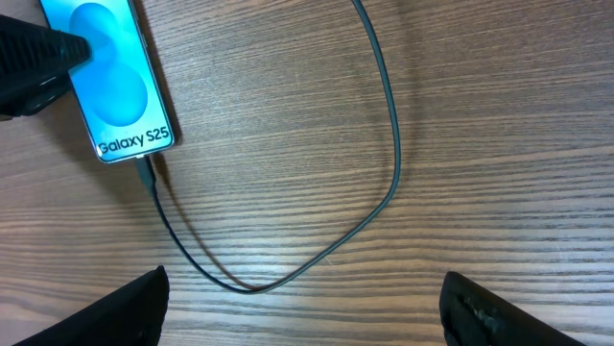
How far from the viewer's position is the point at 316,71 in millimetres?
215

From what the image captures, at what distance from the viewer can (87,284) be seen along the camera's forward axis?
34.3cm

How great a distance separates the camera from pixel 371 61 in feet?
0.666

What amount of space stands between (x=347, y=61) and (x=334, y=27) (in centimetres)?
2.4

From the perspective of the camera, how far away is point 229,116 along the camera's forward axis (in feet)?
0.794

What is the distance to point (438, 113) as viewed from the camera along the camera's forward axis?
199 millimetres

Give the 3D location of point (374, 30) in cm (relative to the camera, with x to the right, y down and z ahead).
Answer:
(4.5, -9.1, 19.8)

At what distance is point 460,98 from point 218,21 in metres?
0.175

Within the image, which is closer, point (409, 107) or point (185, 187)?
point (409, 107)

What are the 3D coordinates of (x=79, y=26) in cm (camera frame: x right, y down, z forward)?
(-17.7, -11.5, 24.3)

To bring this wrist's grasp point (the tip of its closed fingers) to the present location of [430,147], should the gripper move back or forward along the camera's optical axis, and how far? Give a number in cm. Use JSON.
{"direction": "forward", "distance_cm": 11.1}

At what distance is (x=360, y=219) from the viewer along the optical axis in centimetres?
23.3

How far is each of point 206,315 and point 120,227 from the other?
12.2 centimetres

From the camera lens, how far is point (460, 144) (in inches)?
7.88

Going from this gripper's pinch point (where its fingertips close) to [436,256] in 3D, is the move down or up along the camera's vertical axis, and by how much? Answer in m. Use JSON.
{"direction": "down", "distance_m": 0.025}

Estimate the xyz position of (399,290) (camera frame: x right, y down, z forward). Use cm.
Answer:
(7.3, 9.1, 23.8)

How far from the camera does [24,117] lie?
30.6 centimetres

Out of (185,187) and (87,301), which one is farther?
(87,301)

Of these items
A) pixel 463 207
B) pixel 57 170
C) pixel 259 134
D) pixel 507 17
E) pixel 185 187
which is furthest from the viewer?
pixel 57 170

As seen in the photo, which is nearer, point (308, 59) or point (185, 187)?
point (308, 59)

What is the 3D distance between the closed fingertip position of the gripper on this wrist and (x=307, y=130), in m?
0.147

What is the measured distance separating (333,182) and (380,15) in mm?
115

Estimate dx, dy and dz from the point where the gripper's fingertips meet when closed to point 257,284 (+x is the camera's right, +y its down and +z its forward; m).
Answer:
(-0.041, 0.064, 0.180)

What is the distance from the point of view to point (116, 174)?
0.290 m

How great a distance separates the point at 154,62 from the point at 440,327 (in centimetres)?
30.5

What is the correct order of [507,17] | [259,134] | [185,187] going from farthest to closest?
[185,187], [259,134], [507,17]

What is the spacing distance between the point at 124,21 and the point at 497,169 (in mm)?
289
